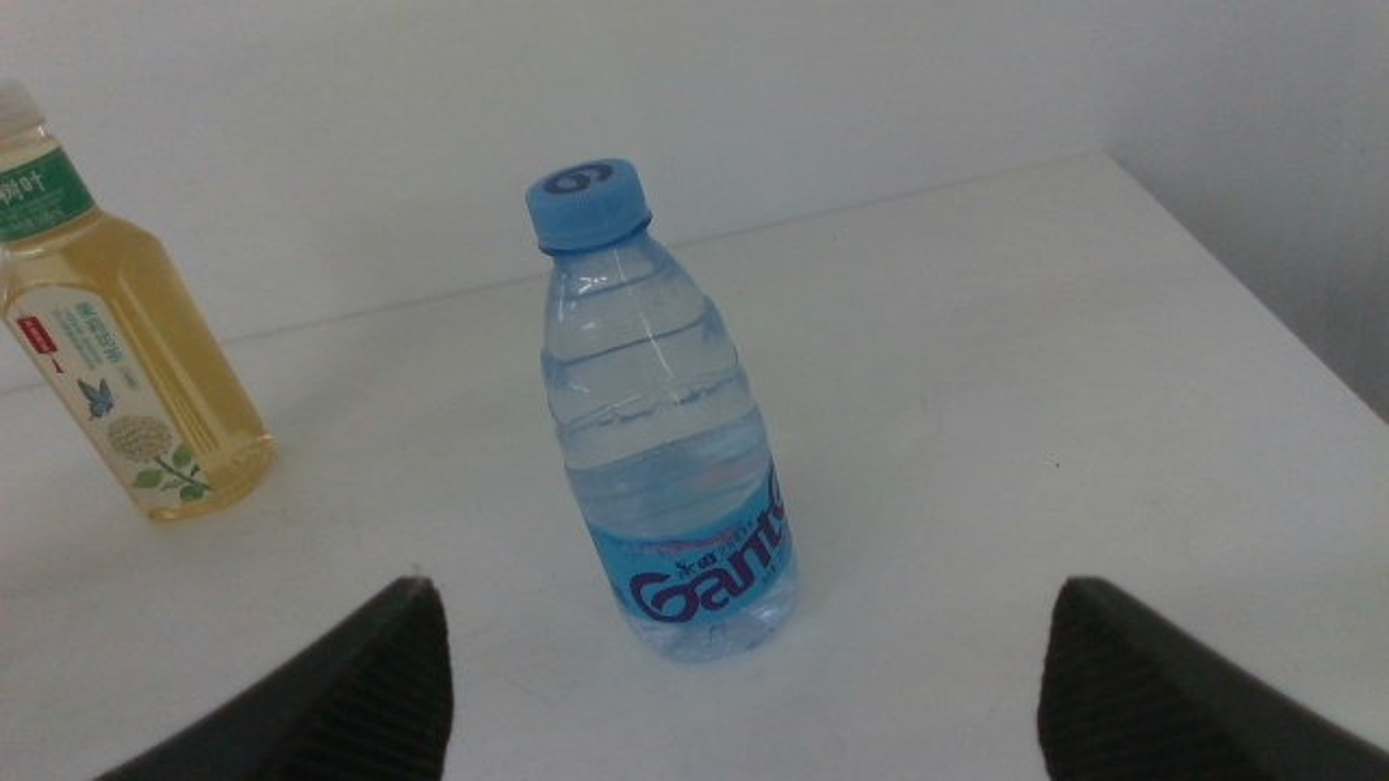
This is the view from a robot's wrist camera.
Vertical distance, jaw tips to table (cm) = 15.2
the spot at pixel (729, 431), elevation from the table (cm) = 8.2
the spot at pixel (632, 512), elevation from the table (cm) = 6.7
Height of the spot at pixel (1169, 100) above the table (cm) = 2.6
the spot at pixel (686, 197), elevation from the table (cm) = 3.1
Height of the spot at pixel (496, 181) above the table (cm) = 6.8
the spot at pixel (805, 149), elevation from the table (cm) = 4.5
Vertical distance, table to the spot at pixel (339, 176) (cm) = 9.4
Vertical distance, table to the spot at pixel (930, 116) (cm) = 4.8
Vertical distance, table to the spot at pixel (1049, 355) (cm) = 0.0
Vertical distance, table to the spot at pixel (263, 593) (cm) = 0.0
